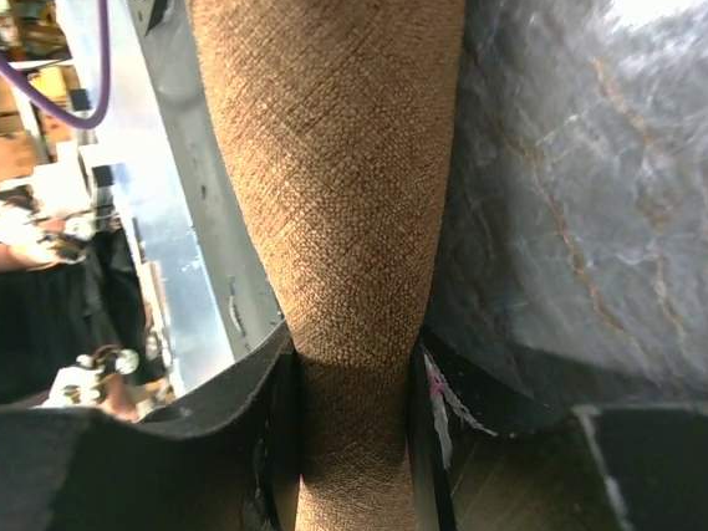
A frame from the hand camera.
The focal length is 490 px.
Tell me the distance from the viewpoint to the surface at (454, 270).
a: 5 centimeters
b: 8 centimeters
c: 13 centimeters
c: 13 centimeters
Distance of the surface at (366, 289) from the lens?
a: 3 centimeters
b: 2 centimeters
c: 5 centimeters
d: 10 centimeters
d: 10 centimeters
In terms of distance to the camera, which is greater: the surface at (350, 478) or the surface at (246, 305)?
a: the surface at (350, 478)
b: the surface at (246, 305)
b: the surface at (246, 305)
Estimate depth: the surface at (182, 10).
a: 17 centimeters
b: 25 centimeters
b: 25 centimeters
